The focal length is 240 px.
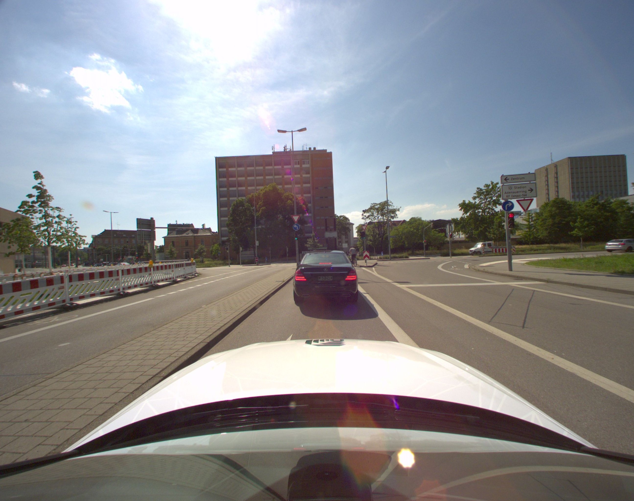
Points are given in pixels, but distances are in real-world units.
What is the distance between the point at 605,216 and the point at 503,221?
102ft

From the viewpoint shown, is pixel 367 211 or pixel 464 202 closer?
pixel 464 202

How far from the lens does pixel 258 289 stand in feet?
28.6

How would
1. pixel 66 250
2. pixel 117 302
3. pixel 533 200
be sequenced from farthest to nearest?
1. pixel 66 250
2. pixel 533 200
3. pixel 117 302

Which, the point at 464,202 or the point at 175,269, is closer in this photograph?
the point at 175,269

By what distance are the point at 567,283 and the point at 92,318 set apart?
15.5 metres

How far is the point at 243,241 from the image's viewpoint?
5975 cm

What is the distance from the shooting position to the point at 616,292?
23.8 feet

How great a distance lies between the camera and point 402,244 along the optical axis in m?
61.1

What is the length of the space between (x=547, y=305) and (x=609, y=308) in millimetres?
1180

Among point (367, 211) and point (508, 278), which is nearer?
point (508, 278)

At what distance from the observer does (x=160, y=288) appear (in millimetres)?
12295

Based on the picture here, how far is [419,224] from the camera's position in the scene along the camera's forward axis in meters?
48.8

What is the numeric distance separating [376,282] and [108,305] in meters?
10.2

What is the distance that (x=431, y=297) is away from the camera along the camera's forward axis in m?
7.33

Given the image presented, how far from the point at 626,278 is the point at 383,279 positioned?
870 cm

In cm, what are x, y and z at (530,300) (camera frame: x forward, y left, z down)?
(652, -575, 139)

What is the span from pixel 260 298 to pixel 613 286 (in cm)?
1141

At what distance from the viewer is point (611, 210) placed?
2299 inches

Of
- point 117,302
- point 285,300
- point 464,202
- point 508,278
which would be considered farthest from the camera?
point 464,202

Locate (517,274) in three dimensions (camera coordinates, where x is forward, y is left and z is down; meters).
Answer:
(11.49, -9.51, 1.22)

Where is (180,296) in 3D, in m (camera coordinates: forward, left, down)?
(8.95, 5.30, 1.77)

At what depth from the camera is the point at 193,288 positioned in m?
11.3
